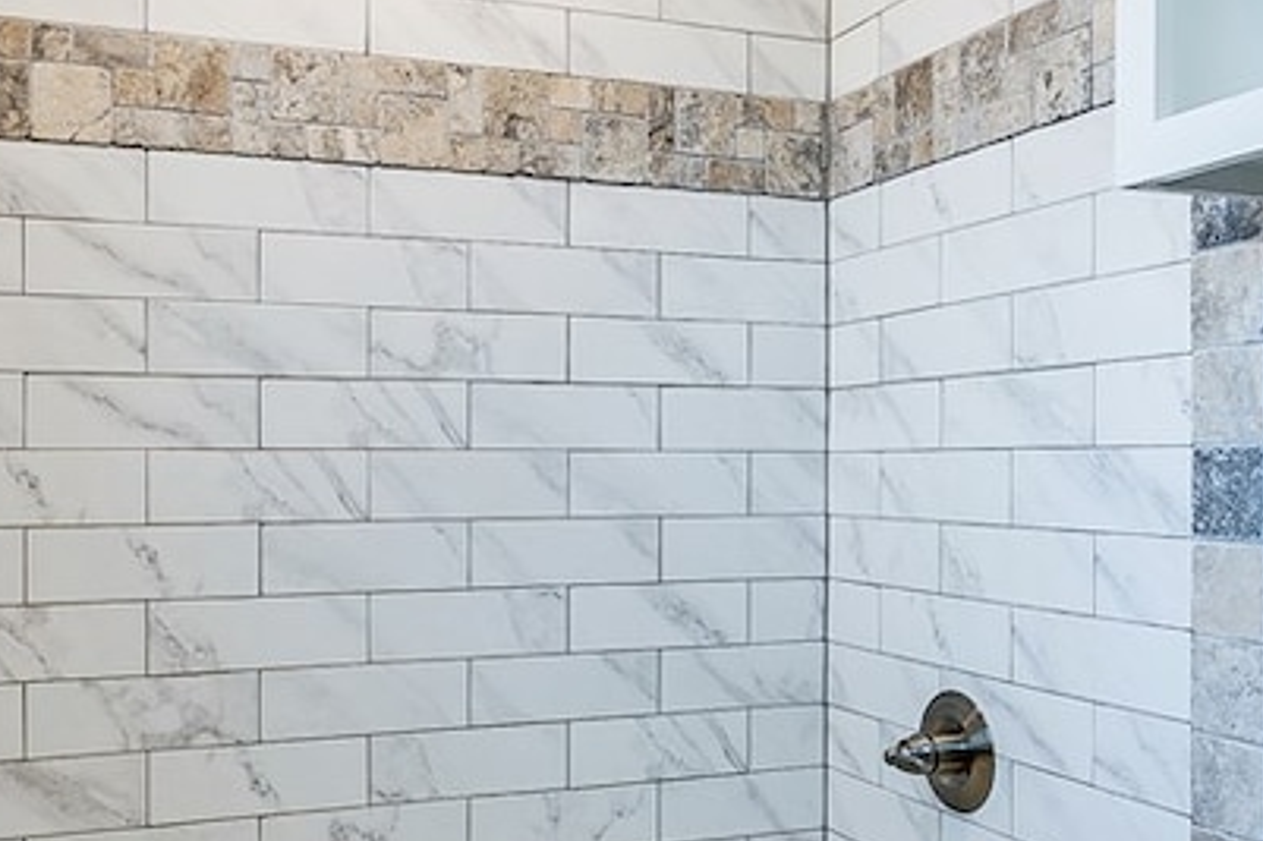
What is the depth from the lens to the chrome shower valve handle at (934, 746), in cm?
198.5
